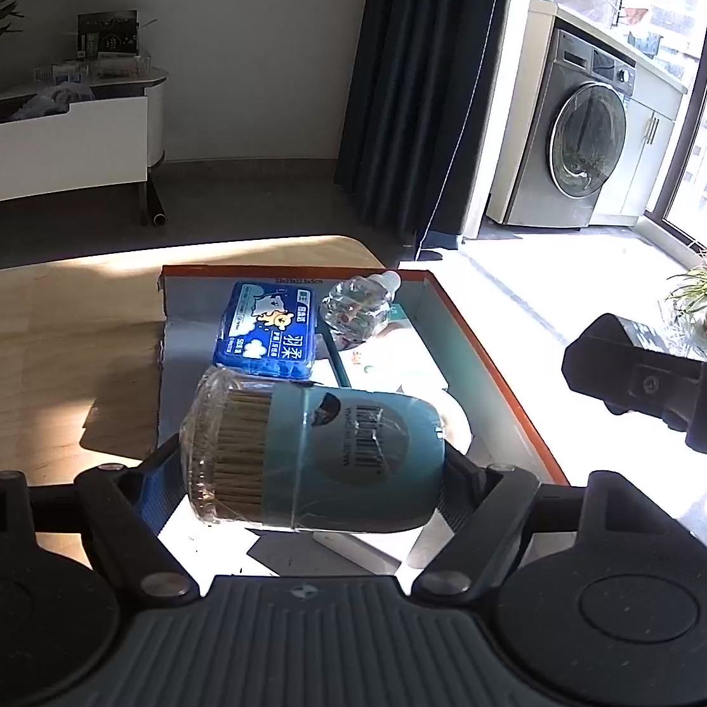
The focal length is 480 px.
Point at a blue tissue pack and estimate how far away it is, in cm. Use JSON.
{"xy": [269, 327], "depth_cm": 28.1}
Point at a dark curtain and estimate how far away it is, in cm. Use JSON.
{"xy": [412, 61], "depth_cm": 112.6}
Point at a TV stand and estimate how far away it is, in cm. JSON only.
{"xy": [37, 150], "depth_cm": 91.7}
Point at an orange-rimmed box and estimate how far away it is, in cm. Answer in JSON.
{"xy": [462, 358], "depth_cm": 33.3}
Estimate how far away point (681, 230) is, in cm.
190.8
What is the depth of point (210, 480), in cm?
11.1
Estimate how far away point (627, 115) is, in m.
1.492
